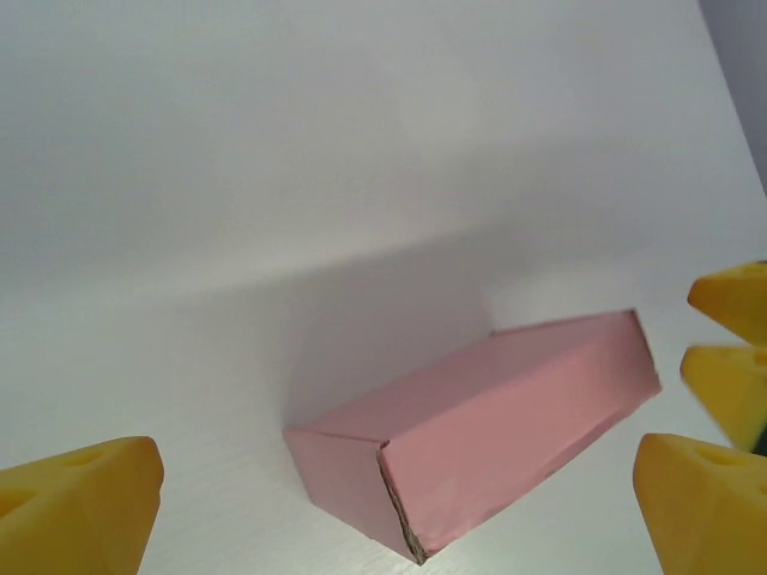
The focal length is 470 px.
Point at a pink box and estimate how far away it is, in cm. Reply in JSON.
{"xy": [420, 460], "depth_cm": 15.2}
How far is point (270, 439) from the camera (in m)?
0.231
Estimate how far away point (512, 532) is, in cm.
29.0
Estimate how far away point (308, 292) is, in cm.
25.7
